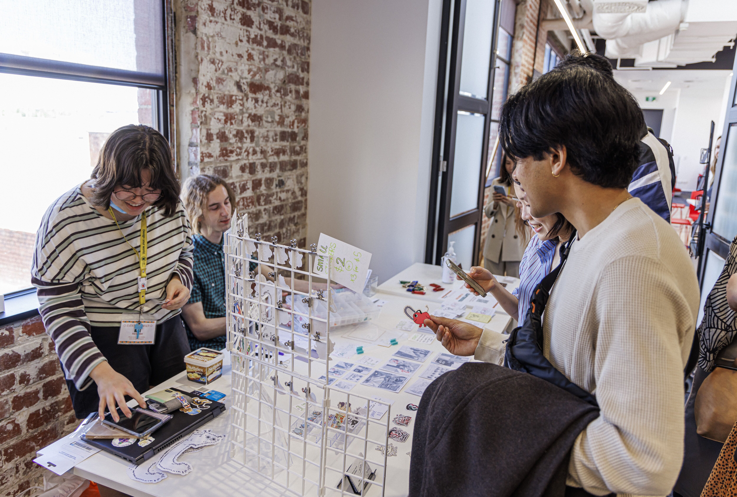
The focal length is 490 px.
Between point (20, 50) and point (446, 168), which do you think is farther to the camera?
point (446, 168)

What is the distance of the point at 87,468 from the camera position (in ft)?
4.02

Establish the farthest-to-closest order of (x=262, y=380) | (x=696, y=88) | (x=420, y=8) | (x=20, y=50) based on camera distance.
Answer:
(x=696, y=88) > (x=420, y=8) > (x=20, y=50) > (x=262, y=380)

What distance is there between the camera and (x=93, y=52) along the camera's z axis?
7.50ft

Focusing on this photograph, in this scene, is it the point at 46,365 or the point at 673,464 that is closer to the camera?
the point at 673,464

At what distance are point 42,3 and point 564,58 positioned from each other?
2.10 m

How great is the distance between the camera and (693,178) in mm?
15078

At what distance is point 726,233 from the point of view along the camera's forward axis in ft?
9.66

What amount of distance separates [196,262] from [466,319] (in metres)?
1.30

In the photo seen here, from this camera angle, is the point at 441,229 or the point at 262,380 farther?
the point at 441,229

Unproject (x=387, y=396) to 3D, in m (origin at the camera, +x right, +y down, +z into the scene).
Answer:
(0.06, 0.50, 1.65)

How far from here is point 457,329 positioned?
1.30 metres

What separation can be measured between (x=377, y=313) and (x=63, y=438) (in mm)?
1364

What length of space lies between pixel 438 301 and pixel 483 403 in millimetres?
1856

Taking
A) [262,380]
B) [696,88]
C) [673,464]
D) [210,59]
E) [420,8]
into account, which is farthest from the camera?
[696,88]

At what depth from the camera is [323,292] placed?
109 centimetres

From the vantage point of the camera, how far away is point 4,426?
6.53 feet

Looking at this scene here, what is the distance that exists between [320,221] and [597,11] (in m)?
3.74

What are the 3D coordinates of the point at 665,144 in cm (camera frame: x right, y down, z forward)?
(118, -41, 195)

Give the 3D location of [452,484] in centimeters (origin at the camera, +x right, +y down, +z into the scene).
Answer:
(15, 41, 86)

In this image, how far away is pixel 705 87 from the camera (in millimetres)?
13914

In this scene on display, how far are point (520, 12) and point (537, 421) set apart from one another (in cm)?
662

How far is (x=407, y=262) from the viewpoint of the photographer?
143 inches
